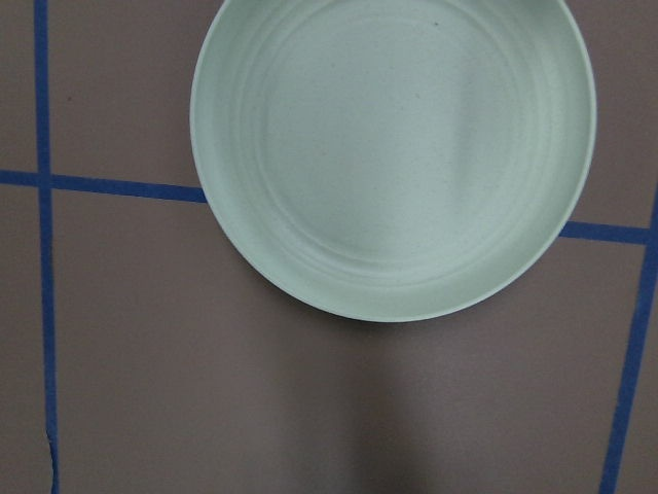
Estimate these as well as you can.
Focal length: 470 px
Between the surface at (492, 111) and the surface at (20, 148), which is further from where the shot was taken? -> surface at (20, 148)
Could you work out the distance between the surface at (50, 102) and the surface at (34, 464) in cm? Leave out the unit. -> 28.3
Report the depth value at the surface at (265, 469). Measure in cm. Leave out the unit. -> 35.2
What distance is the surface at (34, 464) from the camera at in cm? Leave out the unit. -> 37.8
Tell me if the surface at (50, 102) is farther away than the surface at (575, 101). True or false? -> true
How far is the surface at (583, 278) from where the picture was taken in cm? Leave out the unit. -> 29.9
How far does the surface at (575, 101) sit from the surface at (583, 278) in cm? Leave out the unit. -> 10.9
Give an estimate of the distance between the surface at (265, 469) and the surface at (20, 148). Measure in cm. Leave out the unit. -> 29.1
